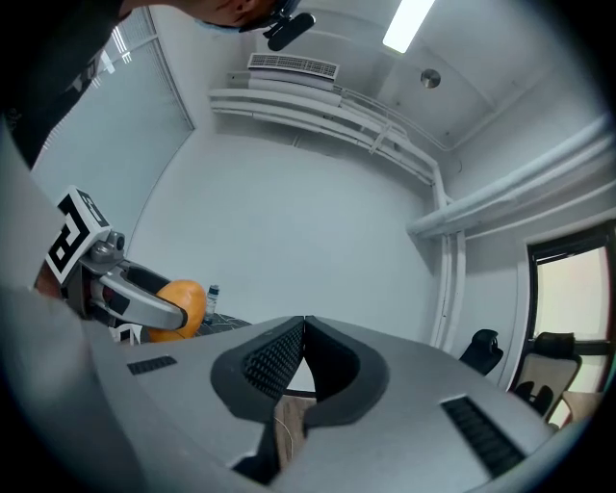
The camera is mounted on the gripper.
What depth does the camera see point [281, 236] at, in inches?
About 52.2 in from the camera.
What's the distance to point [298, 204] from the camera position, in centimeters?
Depth: 142.6 cm.
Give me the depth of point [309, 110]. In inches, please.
It's about 50.5 in away.
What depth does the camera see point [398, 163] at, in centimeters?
Its depth is about 148.2 cm.
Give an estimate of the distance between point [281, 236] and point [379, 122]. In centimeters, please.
Best guess: 159.9 cm.
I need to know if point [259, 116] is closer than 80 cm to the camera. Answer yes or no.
No
